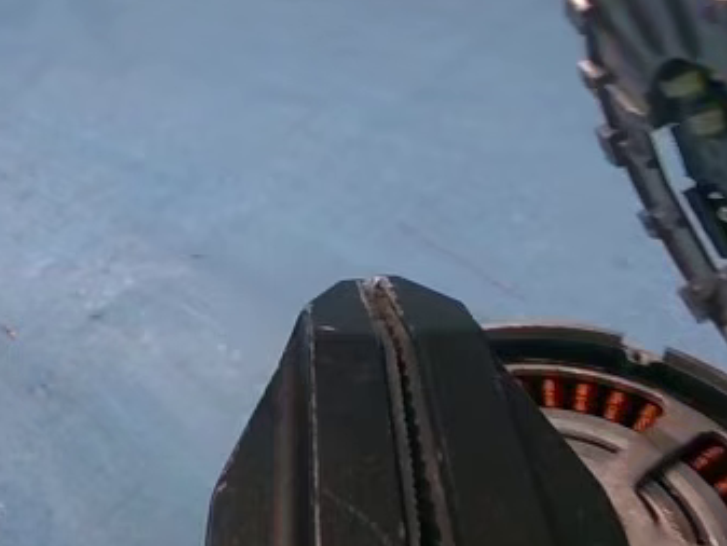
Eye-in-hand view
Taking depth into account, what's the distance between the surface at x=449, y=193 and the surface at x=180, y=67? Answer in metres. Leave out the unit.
0.142
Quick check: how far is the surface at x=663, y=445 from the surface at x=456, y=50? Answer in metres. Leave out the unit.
0.236
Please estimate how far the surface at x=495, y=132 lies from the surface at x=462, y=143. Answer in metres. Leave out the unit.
0.013
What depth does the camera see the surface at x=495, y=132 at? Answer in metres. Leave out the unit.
0.296
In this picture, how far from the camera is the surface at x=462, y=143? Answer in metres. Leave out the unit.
0.293
